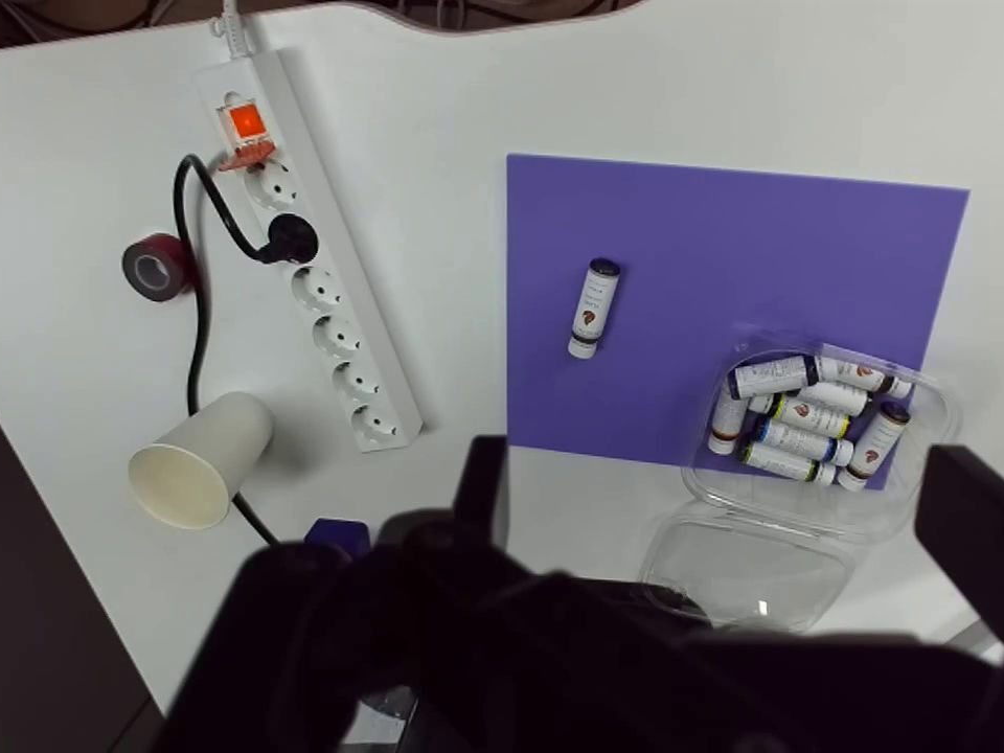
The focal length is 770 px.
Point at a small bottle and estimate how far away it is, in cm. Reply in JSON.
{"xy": [889, 421], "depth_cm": 59.6}
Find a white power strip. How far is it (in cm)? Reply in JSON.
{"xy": [248, 82], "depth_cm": 53.1}
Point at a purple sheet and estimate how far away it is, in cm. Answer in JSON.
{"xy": [750, 252], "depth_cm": 57.1}
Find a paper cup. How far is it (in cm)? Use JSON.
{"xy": [187, 472], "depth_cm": 65.3}
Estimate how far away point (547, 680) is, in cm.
8.6
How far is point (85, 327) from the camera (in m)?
0.697
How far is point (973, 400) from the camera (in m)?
0.605
